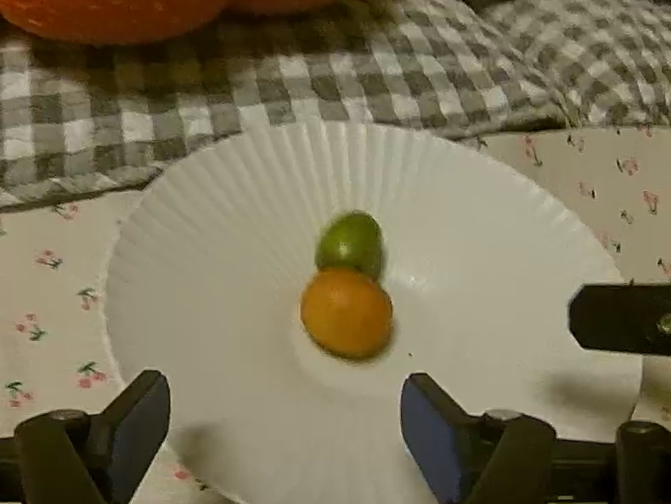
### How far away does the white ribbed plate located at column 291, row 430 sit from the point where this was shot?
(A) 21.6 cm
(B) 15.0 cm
A

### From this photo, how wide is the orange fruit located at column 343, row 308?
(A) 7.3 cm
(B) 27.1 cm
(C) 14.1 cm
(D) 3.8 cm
D

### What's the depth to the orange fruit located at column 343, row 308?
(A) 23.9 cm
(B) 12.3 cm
A

